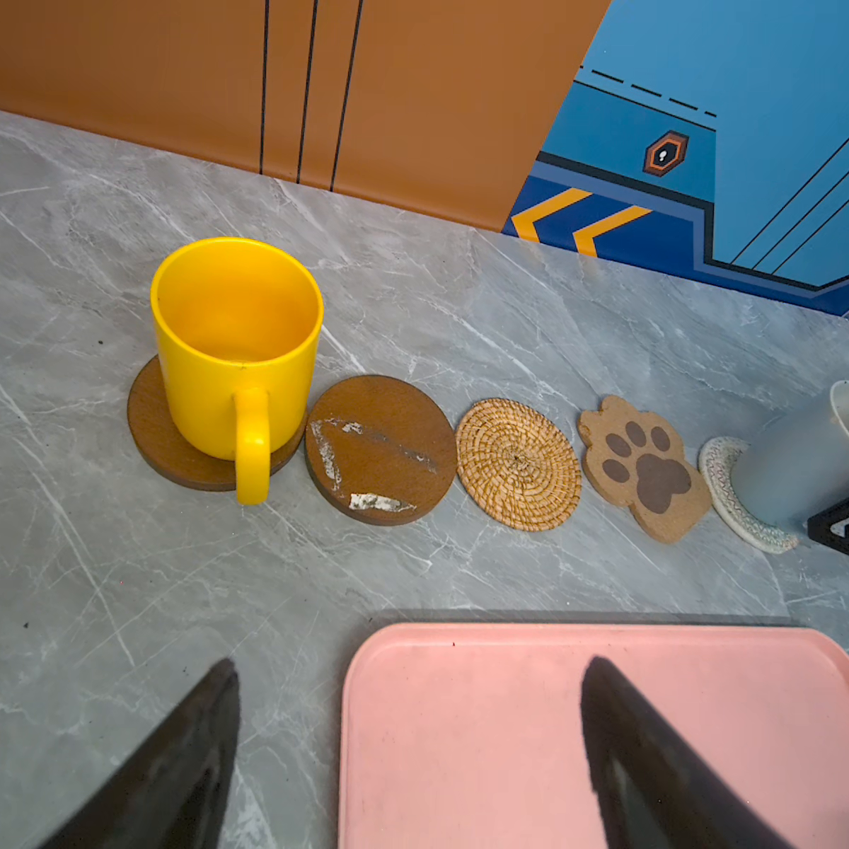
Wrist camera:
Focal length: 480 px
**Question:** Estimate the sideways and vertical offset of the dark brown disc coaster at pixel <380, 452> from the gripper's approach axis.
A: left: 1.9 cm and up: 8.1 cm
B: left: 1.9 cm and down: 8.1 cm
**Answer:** B

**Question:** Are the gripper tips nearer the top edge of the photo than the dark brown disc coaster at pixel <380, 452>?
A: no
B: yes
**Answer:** A

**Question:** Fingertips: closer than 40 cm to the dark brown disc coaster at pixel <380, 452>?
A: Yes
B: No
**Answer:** A

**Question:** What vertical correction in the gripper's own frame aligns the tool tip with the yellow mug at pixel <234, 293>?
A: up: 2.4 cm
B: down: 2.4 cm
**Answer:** A

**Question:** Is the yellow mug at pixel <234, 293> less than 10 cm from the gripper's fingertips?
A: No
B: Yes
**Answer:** A

